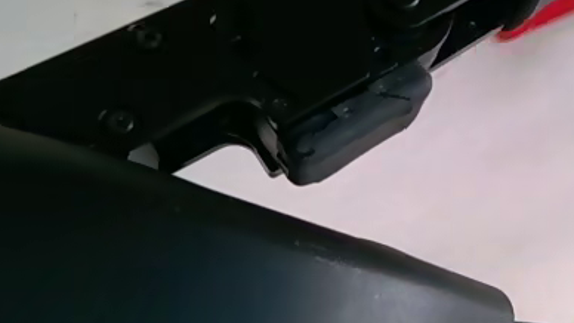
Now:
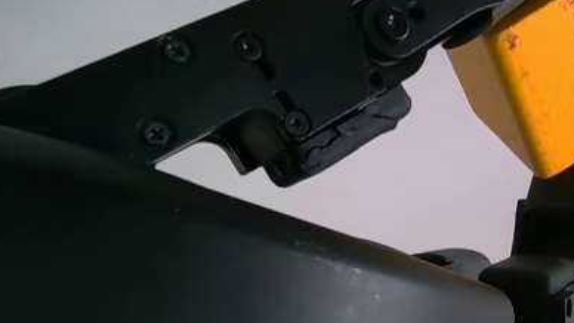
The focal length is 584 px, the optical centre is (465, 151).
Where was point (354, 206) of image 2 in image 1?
hidden
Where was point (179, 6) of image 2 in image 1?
hidden
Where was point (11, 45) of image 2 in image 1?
out of view
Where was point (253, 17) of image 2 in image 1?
on the gripper
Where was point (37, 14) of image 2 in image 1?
out of view
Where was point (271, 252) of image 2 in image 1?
on the gripper
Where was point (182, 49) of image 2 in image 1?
on the gripper
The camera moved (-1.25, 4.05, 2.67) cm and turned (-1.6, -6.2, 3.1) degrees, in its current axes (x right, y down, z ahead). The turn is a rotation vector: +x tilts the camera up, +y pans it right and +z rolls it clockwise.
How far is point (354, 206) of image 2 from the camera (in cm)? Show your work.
Match in image 1: hidden, so can't triangulate
Estimated depth ≈ 41.1 cm
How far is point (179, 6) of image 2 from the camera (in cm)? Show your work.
Match in image 1: hidden, so can't triangulate
Estimated depth ≈ 26.5 cm
